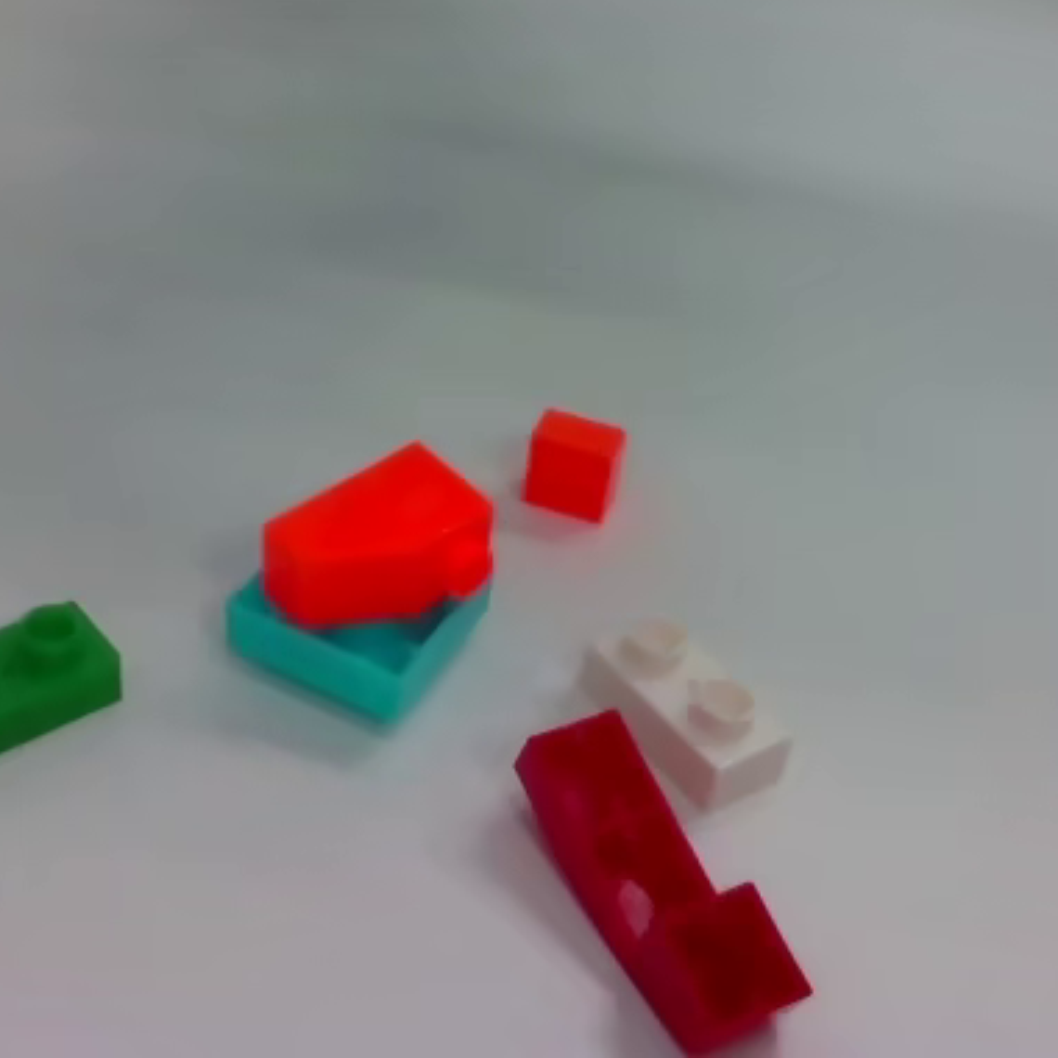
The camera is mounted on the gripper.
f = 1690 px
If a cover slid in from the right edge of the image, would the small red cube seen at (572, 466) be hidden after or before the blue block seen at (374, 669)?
Before
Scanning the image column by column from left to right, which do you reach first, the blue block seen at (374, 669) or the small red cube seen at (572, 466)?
The blue block
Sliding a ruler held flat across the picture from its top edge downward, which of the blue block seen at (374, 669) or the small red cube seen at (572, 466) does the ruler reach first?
The small red cube
